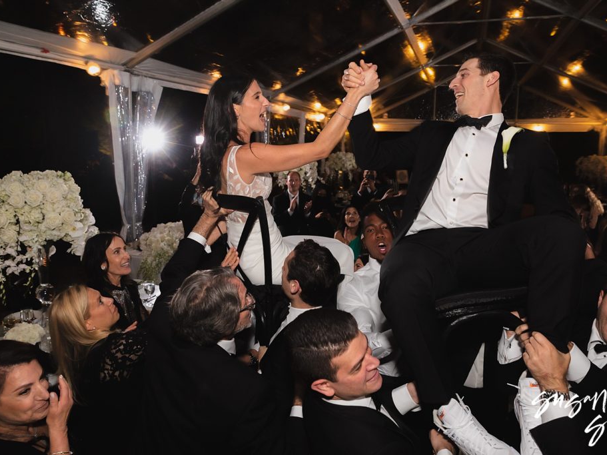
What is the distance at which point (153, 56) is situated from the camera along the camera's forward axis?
588cm

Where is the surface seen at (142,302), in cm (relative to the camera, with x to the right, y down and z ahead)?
(-125, 58, 359)

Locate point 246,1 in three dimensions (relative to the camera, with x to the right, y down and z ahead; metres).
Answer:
(-0.63, -2.52, 5.10)

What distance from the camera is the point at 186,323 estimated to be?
187cm

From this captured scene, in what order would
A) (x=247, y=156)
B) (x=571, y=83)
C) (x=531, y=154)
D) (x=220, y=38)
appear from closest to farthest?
(x=531, y=154) → (x=247, y=156) → (x=220, y=38) → (x=571, y=83)

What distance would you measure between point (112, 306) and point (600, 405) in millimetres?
2622

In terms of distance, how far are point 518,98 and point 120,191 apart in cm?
1245

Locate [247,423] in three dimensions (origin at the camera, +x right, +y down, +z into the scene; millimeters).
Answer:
(-209, 733, 1713)

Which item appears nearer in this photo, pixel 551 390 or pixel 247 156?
pixel 551 390

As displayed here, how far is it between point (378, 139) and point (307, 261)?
742 millimetres

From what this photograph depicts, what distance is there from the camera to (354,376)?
1.67 metres

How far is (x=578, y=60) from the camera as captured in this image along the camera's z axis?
9172mm

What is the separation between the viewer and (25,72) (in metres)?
5.87

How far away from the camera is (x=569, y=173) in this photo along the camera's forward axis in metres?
14.9

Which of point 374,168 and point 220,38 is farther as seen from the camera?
point 220,38

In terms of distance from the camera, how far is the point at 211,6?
498 centimetres

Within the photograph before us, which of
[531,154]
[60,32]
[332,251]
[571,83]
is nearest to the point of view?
[531,154]

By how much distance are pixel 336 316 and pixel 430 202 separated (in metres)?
0.79

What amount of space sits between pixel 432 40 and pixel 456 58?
261 cm

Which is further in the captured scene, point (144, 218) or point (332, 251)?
point (144, 218)

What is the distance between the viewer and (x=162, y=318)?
2.08m

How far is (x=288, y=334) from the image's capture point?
5.99ft

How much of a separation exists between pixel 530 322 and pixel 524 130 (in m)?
0.86
